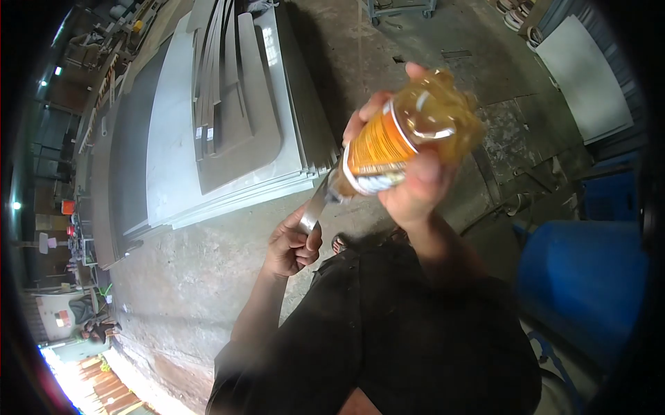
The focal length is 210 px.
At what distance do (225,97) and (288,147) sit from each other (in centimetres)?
45.8

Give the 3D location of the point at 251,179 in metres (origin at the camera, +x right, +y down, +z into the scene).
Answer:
(-0.361, -0.106, 0.901)

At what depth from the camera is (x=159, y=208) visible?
3.509ft

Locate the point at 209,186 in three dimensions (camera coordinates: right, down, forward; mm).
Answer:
(-604, -83, 923)

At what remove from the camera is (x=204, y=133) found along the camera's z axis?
0.873 m

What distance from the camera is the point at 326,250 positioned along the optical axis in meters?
1.474

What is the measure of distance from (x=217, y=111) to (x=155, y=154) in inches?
31.93

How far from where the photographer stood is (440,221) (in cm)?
19.9

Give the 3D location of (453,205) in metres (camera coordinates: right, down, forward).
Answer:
(0.807, 0.013, 1.242)

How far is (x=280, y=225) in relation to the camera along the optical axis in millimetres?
319

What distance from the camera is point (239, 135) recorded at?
885 millimetres

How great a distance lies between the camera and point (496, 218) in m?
1.174

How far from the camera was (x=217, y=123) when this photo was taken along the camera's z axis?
0.871 metres

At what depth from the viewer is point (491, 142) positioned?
1.211 m
